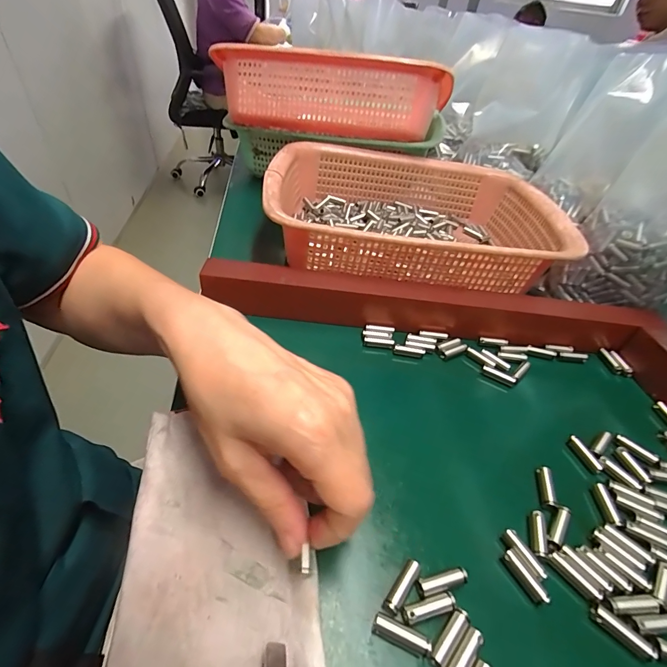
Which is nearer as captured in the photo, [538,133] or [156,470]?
[156,470]

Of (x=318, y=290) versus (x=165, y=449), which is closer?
(x=165, y=449)

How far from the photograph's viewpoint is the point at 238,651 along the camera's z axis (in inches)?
6.07

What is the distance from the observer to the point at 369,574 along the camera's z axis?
19.0 cm

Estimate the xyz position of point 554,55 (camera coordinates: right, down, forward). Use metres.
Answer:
(0.268, -0.339, 0.445)

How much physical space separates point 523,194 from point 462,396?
0.843 ft

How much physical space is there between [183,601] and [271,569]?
40 millimetres

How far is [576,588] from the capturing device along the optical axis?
19.0 cm

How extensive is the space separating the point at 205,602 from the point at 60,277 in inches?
8.95

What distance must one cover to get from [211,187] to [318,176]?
2.347 meters

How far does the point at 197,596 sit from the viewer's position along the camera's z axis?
0.164 m

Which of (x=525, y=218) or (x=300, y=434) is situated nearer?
(x=300, y=434)

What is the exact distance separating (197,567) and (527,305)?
0.298 meters

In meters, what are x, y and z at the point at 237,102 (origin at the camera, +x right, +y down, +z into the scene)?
(-0.116, -0.278, 0.431)

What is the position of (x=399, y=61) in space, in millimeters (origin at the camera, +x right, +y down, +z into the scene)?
(69, -289, 385)

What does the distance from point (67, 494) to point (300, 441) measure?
0.217 m

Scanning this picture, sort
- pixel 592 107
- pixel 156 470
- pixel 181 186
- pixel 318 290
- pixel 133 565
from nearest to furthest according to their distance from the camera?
pixel 133 565 < pixel 156 470 < pixel 318 290 < pixel 592 107 < pixel 181 186

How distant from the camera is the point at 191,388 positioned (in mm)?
162

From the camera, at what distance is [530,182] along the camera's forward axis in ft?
1.429

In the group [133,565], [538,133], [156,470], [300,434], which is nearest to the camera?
[300,434]

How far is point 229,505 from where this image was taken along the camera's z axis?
0.649ft

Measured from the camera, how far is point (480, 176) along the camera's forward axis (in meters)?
0.456

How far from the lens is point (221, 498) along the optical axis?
0.655 feet
